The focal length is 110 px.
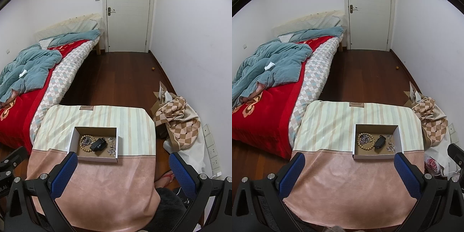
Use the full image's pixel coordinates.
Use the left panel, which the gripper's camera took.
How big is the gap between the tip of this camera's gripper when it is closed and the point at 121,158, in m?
0.309

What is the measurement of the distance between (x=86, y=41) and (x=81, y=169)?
1.618m

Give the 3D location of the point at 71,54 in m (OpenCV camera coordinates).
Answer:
(-0.497, -0.675, 1.006)

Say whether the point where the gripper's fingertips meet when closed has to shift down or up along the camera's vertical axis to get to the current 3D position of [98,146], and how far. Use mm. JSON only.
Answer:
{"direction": "down", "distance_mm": 71}

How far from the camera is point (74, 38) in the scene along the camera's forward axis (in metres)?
1.356

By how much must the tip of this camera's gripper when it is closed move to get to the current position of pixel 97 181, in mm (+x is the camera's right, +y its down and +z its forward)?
(-82, 201, 229)

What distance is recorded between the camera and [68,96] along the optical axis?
4.231 feet

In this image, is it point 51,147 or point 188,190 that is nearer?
point 188,190

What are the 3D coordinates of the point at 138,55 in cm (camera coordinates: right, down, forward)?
(42.2, -120.6, 194.5)

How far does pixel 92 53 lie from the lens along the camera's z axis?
2.088m

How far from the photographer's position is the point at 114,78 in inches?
58.25

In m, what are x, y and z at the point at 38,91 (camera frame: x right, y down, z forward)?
(-0.548, -0.176, 0.619)

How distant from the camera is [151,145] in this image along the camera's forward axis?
435 millimetres

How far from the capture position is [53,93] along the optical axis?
65.2cm

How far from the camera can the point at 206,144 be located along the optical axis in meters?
0.610

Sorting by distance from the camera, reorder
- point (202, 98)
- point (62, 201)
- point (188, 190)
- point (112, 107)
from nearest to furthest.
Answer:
1. point (188, 190)
2. point (62, 201)
3. point (112, 107)
4. point (202, 98)

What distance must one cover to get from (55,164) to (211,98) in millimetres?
1026

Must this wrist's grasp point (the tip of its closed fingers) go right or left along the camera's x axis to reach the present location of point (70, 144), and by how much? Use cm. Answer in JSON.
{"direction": "left", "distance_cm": 18.0}

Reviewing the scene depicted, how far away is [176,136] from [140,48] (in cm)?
208.5

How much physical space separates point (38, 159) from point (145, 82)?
1427 mm

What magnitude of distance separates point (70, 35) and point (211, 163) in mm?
2475

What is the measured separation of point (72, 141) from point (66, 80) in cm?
55.9

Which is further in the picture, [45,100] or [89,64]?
[89,64]

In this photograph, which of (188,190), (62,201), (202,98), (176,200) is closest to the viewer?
(188,190)

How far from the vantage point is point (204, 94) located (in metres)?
0.647

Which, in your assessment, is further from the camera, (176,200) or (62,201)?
(176,200)

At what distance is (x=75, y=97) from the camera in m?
1.277
